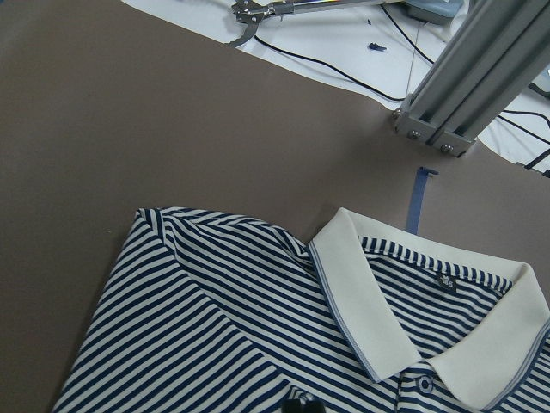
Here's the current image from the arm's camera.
What distance is the surface at (169, 171) from the camera at?

~294mm.

Which is further off, the surface at (457, 255) or the surface at (26, 243)?

The surface at (457, 255).

Which lies at a shorter distance from the camera: the surface at (365, 227) or the surface at (311, 368)?

The surface at (311, 368).

